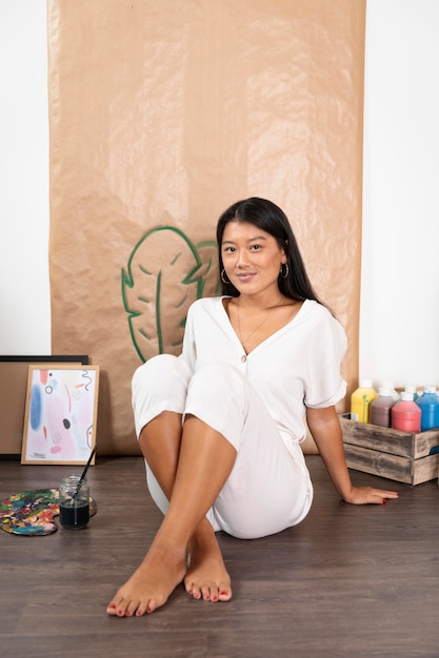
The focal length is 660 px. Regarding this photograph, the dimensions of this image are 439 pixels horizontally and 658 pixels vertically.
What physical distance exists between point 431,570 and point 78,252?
144 cm

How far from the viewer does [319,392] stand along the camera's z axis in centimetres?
163

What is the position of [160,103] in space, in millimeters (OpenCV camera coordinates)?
(-192, -735, 2156)

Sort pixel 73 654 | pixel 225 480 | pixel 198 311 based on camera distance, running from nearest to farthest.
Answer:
pixel 73 654, pixel 225 480, pixel 198 311

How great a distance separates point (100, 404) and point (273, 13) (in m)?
1.41

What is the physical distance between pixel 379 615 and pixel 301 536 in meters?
0.38

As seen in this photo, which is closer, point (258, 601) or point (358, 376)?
point (258, 601)

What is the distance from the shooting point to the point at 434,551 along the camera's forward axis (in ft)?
4.97

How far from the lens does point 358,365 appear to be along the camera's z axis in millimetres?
2309

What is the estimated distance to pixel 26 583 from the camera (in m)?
1.33

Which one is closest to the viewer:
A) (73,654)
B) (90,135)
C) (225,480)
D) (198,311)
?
(73,654)

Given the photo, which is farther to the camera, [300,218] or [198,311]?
[300,218]

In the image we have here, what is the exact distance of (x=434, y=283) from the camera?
91.0 inches

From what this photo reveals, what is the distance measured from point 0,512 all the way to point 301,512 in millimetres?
767

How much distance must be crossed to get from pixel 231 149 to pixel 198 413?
45.6 inches

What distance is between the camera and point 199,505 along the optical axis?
1.27m

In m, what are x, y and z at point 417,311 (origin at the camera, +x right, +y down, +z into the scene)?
(0.69, -0.06, 2.31)

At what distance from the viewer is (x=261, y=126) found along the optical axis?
218cm

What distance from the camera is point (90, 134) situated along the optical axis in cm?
216

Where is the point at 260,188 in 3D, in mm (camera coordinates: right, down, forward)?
(136, -466, 2195)

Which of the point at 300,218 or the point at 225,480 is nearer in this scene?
the point at 225,480

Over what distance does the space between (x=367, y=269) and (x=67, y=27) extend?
1270mm

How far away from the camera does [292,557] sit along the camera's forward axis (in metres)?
1.47
